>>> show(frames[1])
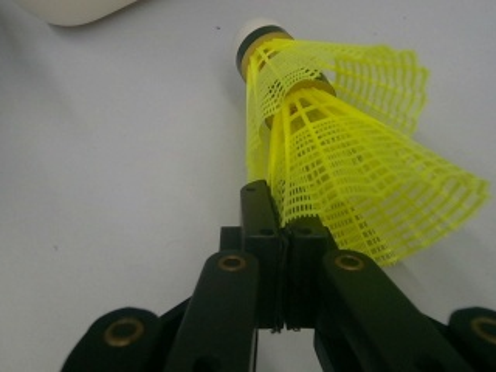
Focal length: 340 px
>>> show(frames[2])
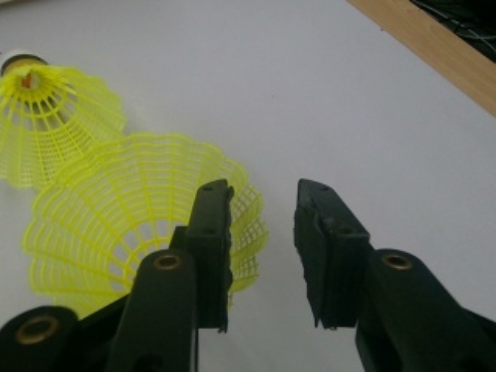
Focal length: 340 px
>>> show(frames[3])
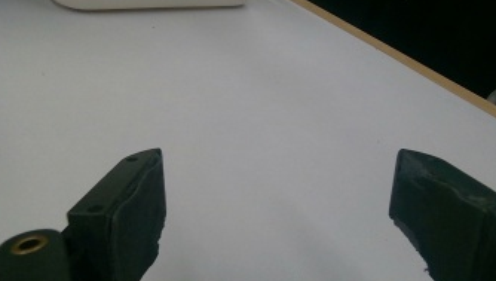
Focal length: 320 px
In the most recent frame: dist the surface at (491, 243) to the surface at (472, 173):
24 centimetres
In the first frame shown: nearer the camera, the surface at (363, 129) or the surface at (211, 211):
the surface at (363, 129)
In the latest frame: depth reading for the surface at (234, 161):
21 centimetres
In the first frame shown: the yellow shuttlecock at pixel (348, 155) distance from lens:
9 centimetres
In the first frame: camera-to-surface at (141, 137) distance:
15 centimetres
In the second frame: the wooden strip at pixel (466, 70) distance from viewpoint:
31 centimetres
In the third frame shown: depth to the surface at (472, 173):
26 centimetres
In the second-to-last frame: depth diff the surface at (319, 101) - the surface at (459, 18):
-127 centimetres
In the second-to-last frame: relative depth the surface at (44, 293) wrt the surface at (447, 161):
-9 centimetres
